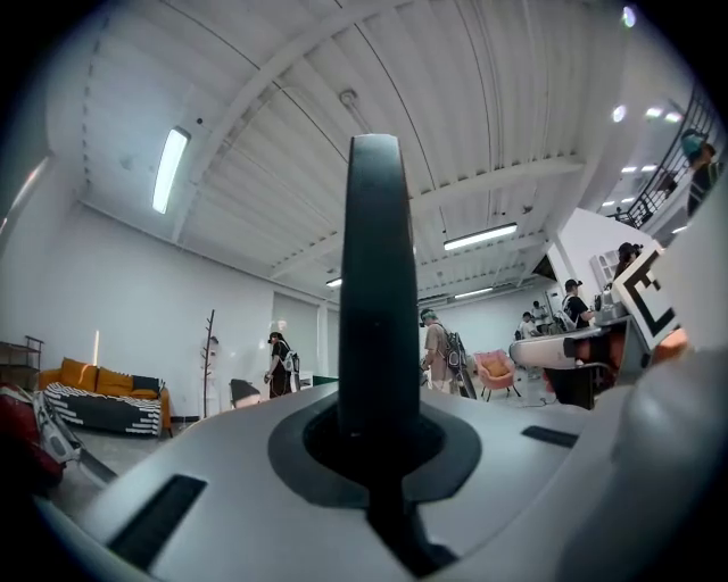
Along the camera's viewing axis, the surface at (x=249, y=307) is 2975 mm out.
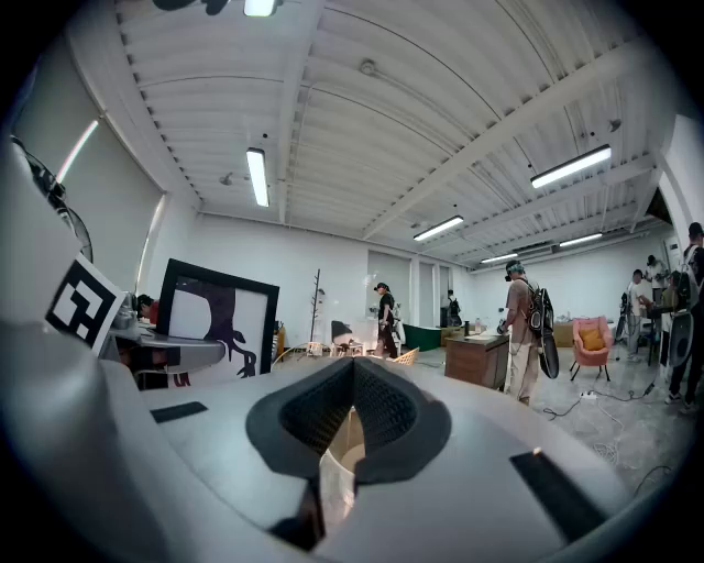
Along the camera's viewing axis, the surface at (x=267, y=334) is 214 mm out.
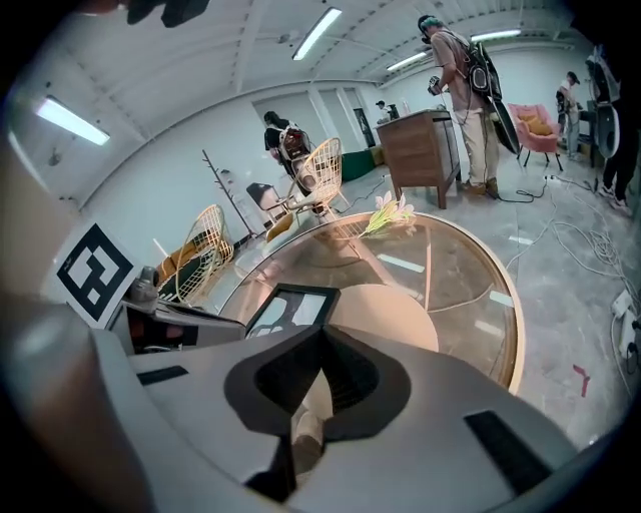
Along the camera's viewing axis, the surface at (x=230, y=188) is 2326 mm out.
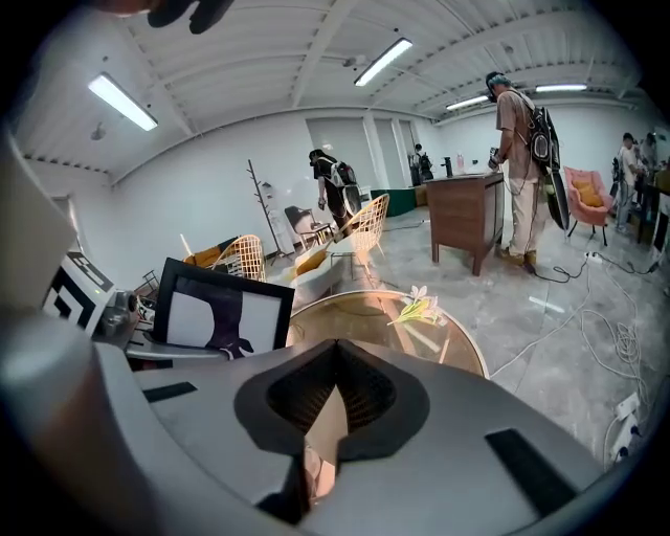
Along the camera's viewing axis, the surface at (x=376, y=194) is 3166 mm out.
